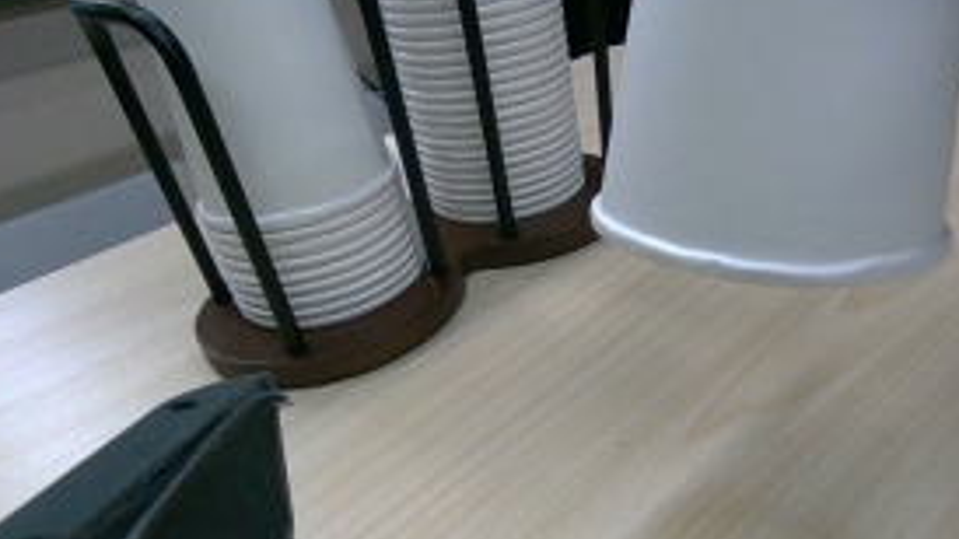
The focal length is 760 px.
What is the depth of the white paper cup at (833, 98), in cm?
14.2
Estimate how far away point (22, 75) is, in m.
1.33
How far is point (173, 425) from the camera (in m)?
0.07
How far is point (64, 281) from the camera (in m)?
0.37
